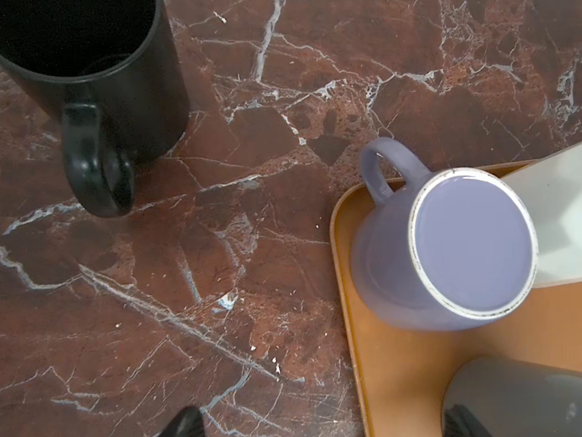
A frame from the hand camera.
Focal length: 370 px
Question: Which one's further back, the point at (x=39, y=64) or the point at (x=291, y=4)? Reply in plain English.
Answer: As for the point at (x=39, y=64) and the point at (x=291, y=4), the farther away is the point at (x=291, y=4).

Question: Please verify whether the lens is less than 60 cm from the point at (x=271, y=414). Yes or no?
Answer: yes

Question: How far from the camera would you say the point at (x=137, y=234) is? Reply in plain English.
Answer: The depth of the point at (x=137, y=234) is 25.2 cm.

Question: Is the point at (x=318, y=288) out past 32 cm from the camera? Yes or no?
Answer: no

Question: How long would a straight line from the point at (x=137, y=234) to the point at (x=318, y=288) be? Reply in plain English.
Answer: The distance of the point at (x=137, y=234) from the point at (x=318, y=288) is about 12.4 cm.

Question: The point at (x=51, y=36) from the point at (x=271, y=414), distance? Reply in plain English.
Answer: The point at (x=51, y=36) and the point at (x=271, y=414) sit about 24.8 cm from each other.

